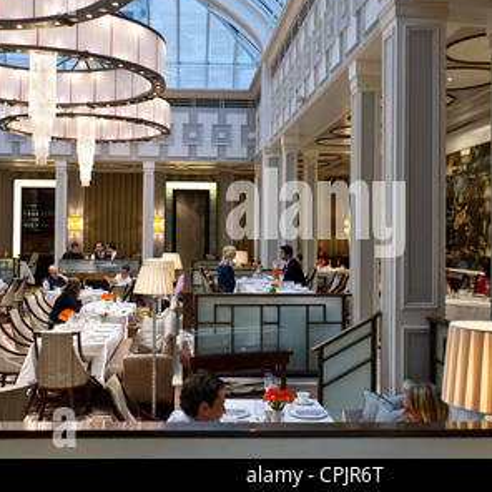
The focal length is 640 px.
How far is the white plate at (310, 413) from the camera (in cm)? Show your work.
Opposite edges: (286, 414), (328, 414)
True size ≈ 28.5 cm
Size in pixels = 328 - 286 = 42 px
Distance = focal length × true size / size in pixels = 640 × 28.5 / 42 = 434.3 cm
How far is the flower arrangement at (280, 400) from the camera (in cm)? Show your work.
Opposite edges: (262, 399), (294, 399)
True size ≈ 20.3 cm
Size in pixels = 294 - 262 = 32 px
Distance = focal length × true size / size in pixels = 640 × 20.3 / 32 = 406.0 cm
